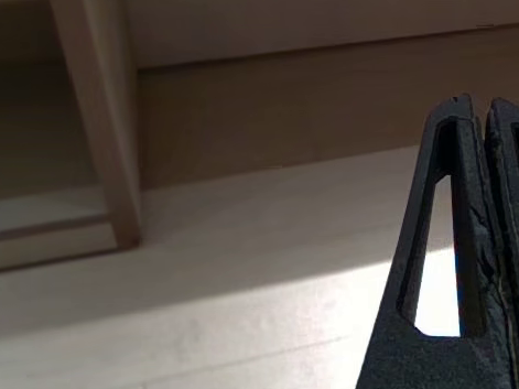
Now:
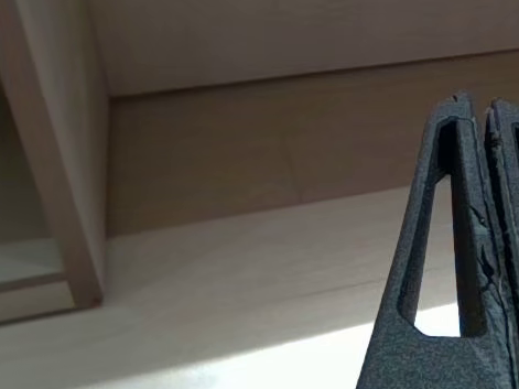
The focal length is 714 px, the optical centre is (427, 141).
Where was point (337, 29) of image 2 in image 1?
[349, 4]
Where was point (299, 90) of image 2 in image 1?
[314, 62]
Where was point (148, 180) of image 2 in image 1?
[177, 140]
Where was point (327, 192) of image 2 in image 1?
[342, 150]
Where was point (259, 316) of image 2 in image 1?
[283, 256]
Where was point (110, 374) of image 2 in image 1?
[151, 303]
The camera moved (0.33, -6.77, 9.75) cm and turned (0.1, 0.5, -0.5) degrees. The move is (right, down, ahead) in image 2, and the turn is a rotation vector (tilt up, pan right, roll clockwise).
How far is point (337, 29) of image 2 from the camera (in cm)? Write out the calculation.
In image 1: (349, 4)
Lens distortion: small
Without the rotation = (349, 4) rotated by (-0.1, -0.5, 0.5) degrees = (344, 4)
Shift in y = 4 − 29 = -25 px
Pixels from centre = 4 − 141 = -137 px
Depth = (focal length × move down − pixels from centre × move ahead) ÷ shift = (714 × (-6.77) − (-137) × 9.75) ÷ (-25) = (-4833.78 − (-1335.75)) ÷ (-25) = -3498.03 ÷ (-25) = 139.9 cm
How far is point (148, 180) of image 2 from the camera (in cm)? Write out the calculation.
In image 1: (177, 140)
Lens distortion: small
Without the rotation = (177, 140) rotated by (-0.1, -0.5, 0.5) degrees = (170, 139)
Shift in y = 139 − 180 = -41 px
Pixels from centre = 139 − 141 = -2 px
Depth = (focal length × move down − pixels from centre × move ahead) ÷ shift = (714 × (-6.77) − (-2) × 9.75) ÷ (-41) = (-4833.78 − (-19.5)) ÷ (-41) = -4814.28 ÷ (-41) = 117.4 cm
